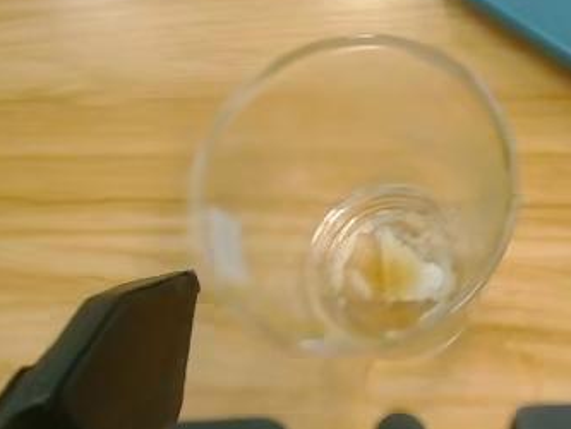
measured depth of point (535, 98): 7.4 in
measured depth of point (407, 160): 7.8 in
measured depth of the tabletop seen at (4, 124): 10.5 in
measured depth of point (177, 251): 8.6 in
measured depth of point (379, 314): 7.1 in
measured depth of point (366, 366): 7.0 in
